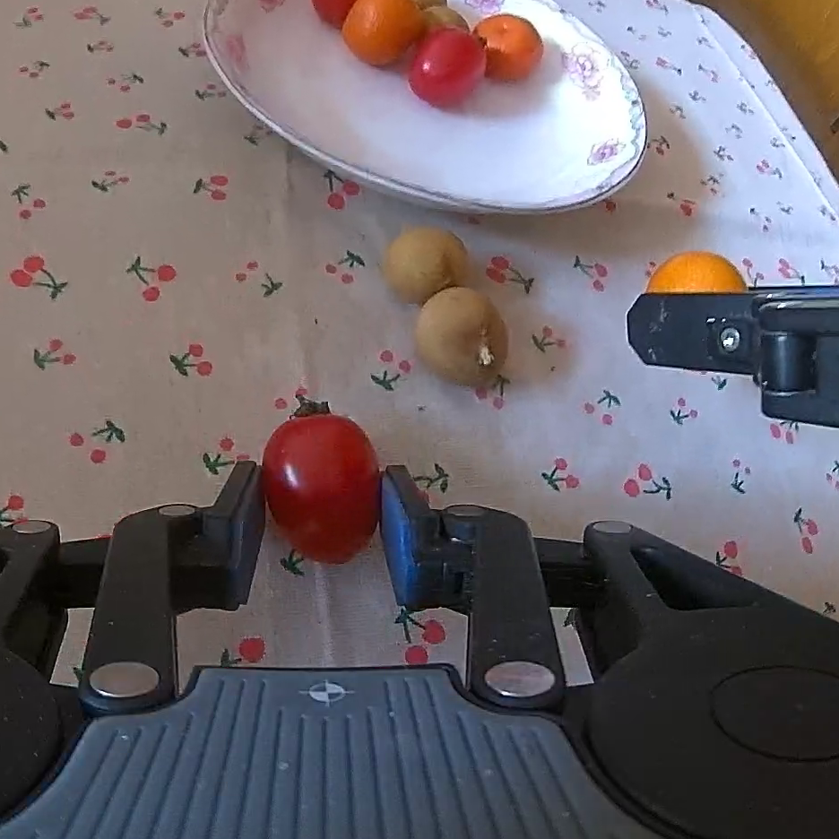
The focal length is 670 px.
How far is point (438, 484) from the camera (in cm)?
18.9
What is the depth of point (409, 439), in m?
0.195
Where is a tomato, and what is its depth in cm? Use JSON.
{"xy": [320, 488], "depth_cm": 14.4}
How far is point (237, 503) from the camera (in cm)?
12.3
